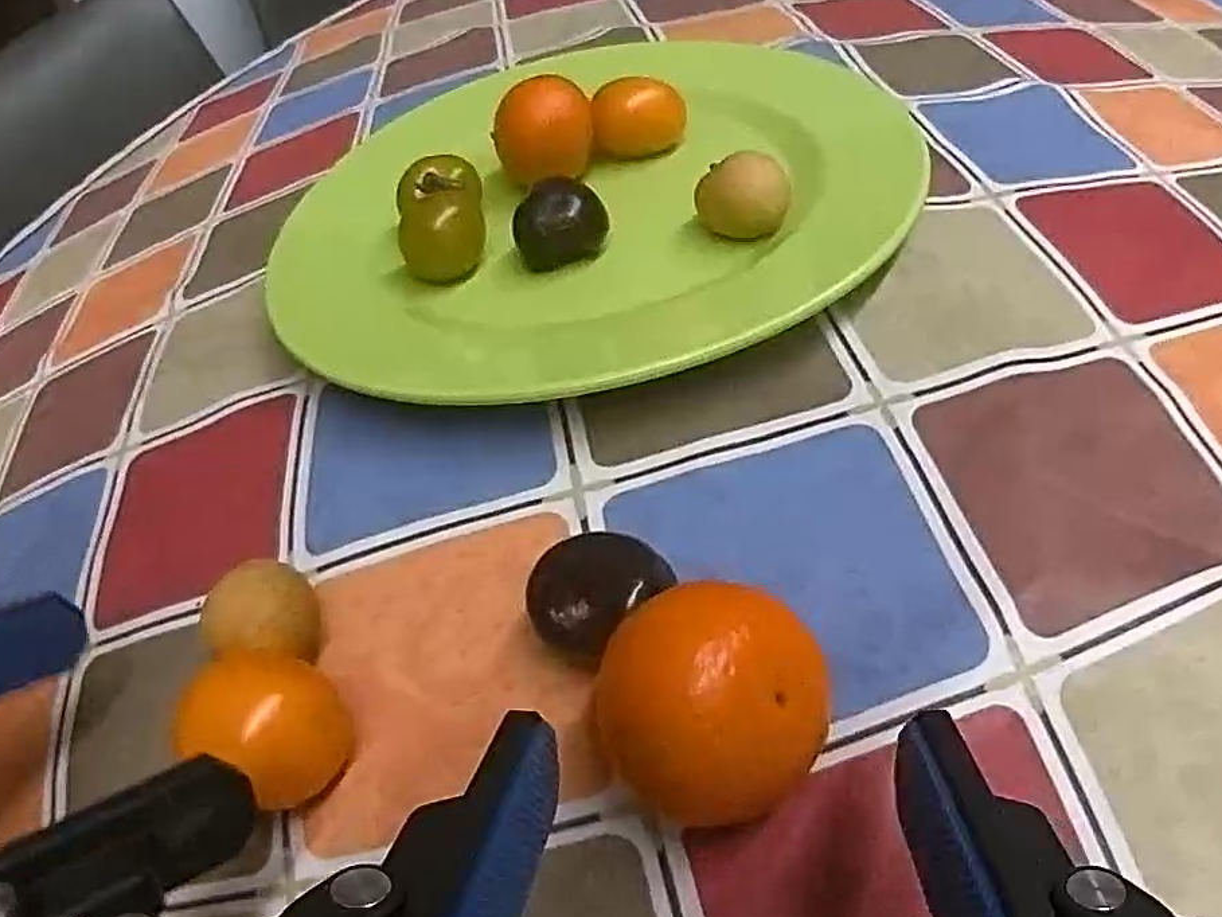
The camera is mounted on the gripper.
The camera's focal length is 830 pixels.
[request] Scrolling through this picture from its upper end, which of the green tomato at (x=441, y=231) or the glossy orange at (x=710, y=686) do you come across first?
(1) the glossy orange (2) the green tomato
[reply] 2
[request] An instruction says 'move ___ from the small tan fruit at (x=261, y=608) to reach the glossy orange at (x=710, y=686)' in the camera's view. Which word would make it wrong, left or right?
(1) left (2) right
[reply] 1
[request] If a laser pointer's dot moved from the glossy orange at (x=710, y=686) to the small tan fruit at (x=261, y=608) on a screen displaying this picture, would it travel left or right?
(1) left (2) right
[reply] 1
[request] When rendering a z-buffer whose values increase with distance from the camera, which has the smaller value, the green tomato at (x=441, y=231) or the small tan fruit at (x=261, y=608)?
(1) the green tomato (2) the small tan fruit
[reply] 2
